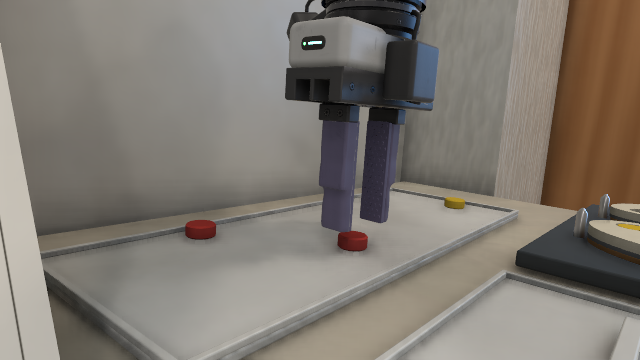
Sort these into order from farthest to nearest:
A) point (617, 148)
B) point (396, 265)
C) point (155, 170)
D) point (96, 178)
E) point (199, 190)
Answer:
point (617, 148) → point (199, 190) → point (155, 170) → point (96, 178) → point (396, 265)

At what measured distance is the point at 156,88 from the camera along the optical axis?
380mm

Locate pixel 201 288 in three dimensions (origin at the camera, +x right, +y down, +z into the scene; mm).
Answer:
(-63, 57, 228)

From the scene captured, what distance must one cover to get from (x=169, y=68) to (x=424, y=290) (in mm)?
288

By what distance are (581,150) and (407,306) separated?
69.7cm

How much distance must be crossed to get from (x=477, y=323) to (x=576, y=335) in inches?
1.76

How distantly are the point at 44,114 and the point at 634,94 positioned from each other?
32.88 inches

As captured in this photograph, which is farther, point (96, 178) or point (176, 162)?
point (176, 162)

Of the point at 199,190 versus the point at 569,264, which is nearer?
the point at 569,264

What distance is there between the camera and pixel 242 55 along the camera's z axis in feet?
1.457

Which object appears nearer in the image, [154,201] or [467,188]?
[154,201]

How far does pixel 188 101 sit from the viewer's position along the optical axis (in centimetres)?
40.6

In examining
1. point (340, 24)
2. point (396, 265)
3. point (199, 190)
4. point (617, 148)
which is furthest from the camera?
point (617, 148)

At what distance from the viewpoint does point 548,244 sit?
322 millimetres

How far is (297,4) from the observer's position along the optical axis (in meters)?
0.490

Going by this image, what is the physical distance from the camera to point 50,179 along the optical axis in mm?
328

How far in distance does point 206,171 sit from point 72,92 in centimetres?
14.0

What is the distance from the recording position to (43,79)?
1.034 feet

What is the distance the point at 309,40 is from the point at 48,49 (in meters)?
0.201

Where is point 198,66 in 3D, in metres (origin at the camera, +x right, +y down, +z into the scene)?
(-0.115, -0.107, 0.408)

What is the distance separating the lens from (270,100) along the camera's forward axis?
0.481 m

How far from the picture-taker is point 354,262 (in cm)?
28.3

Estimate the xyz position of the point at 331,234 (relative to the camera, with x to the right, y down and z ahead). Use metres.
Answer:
(0.009, 0.044, 0.345)
